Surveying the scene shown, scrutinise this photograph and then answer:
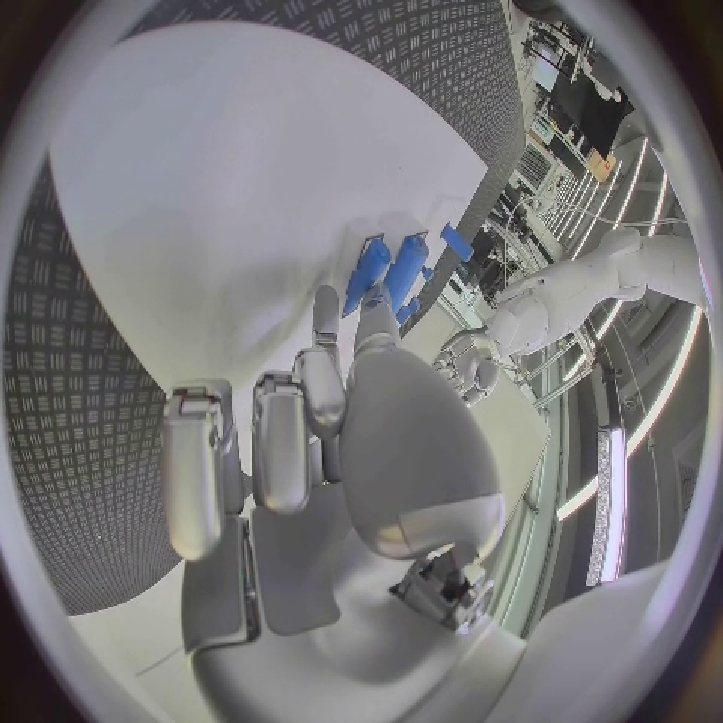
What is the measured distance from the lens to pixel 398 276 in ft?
0.467

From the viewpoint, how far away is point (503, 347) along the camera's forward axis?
325mm

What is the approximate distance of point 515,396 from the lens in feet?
3.294

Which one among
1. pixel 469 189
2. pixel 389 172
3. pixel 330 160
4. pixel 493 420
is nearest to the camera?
pixel 330 160

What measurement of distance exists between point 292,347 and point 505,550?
2.218m

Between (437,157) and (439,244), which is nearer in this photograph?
(437,157)

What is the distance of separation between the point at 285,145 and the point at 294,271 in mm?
50

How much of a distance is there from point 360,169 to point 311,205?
3.0 centimetres

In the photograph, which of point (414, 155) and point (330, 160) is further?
point (414, 155)

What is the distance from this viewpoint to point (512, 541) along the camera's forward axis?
1.238m

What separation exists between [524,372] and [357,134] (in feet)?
7.397

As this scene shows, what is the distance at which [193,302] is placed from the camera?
63 mm

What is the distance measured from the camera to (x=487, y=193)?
1.023 feet

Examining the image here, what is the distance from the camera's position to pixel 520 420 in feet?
3.190

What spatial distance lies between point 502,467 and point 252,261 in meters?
1.339

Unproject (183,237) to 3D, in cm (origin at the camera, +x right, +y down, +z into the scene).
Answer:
(-5.4, -3.1, 4.6)

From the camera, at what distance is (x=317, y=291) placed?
117 mm

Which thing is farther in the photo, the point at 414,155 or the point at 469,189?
the point at 469,189

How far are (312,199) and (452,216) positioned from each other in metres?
0.228

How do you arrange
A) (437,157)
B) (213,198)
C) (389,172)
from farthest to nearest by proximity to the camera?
(437,157)
(389,172)
(213,198)

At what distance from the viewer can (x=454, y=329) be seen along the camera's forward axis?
3.734 feet

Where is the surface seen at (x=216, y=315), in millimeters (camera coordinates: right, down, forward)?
(-59, -16, 75)

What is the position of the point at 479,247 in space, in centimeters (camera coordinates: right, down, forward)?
(103.9, -75.2, 140.8)
